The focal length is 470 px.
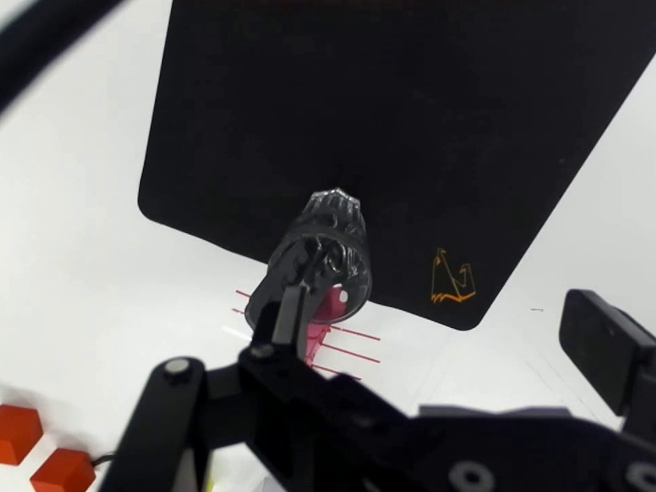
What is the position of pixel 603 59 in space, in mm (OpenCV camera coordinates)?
(218, -147, 364)

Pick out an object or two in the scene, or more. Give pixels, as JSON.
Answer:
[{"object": "scissors", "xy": [279, 288]}]

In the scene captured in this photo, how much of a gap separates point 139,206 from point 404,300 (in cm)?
28.4

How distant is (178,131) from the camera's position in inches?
16.90

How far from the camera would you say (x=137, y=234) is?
0.484 meters

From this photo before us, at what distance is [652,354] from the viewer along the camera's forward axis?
112 mm

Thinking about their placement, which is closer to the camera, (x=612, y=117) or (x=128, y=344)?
(x=612, y=117)

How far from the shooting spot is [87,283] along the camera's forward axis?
518mm

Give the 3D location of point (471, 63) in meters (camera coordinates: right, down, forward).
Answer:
(0.117, -0.148, 0.375)

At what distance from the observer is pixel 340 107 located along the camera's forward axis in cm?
40.3

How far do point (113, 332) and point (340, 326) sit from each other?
0.264 m

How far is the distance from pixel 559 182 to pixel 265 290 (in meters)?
0.280

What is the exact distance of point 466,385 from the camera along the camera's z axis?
1.736ft

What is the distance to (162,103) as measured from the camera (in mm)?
419

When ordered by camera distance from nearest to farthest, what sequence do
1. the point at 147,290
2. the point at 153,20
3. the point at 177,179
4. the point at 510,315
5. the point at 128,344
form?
the point at 153,20 → the point at 177,179 → the point at 510,315 → the point at 147,290 → the point at 128,344

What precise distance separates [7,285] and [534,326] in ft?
1.892

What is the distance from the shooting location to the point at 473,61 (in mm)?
375
